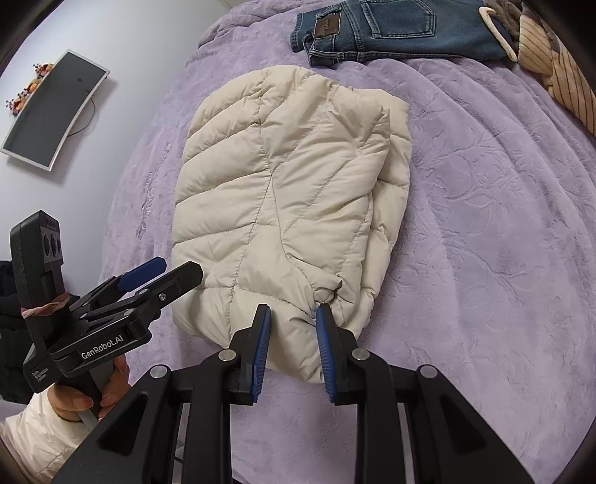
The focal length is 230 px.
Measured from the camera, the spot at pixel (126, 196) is 47.1 centimetres away.
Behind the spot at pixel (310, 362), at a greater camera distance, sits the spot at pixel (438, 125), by 7.7 centimetres.
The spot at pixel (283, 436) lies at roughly 18.8 centimetres from the camera.
